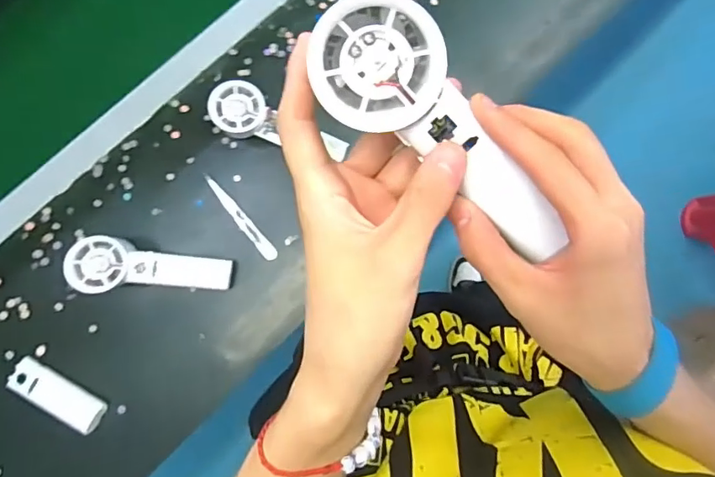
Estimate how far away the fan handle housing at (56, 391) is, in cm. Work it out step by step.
Edges: (14, 369), (100, 422)
Actual size ≈ 10.8 cm
Apparent size = √((100 − 14)² + (422 − 369)²) = 101 px
Focal length ≈ 510 px
Depth = focal length × actual size ÷ apparent size = 510 × 10.8 ÷ 101 = 54.5 cm
